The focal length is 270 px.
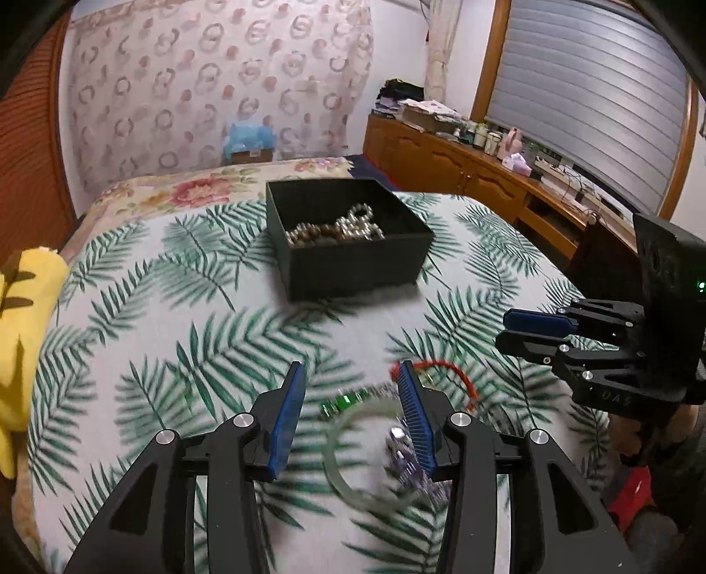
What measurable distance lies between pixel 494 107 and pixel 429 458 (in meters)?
2.175

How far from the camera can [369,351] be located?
0.651 ft

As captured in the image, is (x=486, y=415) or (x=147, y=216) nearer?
(x=486, y=415)

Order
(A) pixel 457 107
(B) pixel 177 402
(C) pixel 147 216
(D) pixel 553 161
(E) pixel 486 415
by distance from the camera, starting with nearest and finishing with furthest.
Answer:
(B) pixel 177 402
(E) pixel 486 415
(C) pixel 147 216
(D) pixel 553 161
(A) pixel 457 107

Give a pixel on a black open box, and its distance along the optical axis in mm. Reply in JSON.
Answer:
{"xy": [353, 261], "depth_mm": 207}

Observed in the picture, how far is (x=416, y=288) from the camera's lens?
25.8 centimetres

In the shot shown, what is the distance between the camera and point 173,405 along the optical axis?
139 millimetres

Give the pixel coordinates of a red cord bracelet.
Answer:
(461, 375)

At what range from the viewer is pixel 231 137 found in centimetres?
156.7

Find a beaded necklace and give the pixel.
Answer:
(348, 227)

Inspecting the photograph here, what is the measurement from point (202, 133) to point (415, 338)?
205.9cm

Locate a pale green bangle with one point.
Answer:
(353, 459)

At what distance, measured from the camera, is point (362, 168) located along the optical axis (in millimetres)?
1314

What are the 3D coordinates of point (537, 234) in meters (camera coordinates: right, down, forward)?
(0.974, -0.349, 1.160)

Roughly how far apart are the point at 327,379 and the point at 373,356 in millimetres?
40

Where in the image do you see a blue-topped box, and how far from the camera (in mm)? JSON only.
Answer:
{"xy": [249, 144], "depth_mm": 1595}

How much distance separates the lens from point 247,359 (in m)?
0.176

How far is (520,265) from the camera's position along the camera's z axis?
1.098 ft

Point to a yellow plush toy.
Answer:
(22, 335)

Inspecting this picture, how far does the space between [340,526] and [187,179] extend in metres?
1.361

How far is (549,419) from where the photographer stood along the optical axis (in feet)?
0.557

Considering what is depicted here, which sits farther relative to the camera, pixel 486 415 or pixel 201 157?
pixel 201 157

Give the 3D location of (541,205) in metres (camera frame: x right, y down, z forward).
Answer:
(0.943, -0.476, 1.056)
